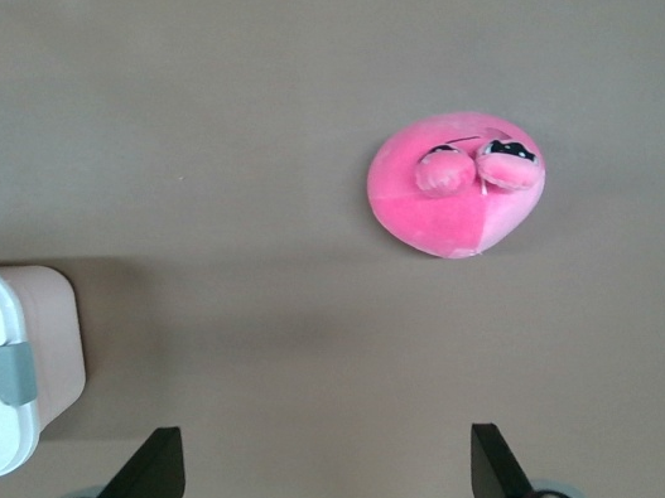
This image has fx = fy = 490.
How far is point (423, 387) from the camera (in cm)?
63.9
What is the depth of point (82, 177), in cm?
62.7
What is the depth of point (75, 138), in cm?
62.1
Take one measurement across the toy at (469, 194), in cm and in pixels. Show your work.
Physical size ≈ 14.9 cm
Edge pixels: (404, 129), (508, 232)
Size in the image = √((508 − 404)² + (232 − 129)²) = 146 px
